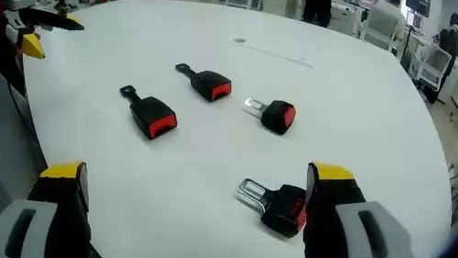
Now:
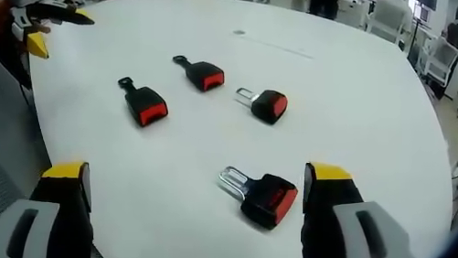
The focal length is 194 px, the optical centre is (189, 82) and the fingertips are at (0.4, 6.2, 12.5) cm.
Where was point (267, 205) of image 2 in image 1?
[288, 214]
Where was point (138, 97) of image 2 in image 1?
[144, 107]
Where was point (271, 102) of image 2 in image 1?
[281, 112]
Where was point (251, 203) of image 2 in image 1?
[273, 213]
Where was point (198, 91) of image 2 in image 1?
[205, 101]
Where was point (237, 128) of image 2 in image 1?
[248, 139]
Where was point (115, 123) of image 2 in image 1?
[120, 135]
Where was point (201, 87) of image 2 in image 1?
[208, 97]
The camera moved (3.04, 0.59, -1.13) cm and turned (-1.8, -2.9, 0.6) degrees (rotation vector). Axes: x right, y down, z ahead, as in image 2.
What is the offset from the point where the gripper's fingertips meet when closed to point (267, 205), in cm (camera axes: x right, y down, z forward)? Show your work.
Match in image 1: (288, 214)
Lens distortion: too large to triangulate
Depth ~ 14.9 cm
Right of the camera ~ 7.5 cm
Down from the camera ~ 11.8 cm
Offset = (right, down, depth) - fingertips = (7.5, 11.8, 14.9) - (0.4, 6.2, 12.5) = (7.1, 5.6, 2.4) cm
Between the fingers? no
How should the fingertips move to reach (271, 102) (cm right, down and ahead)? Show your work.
Match in image 1: (281, 112)
Lens distortion: too large to triangulate
Depth ~ 27.5 cm
Right of the camera ~ 12.4 cm
Down from the camera ~ 2.9 cm
Offset = (right, down, depth) - fingertips = (12.4, 2.9, 27.5) - (0.4, 6.2, 12.5) = (12.0, -3.3, 15.0) cm
Between the fingers? no
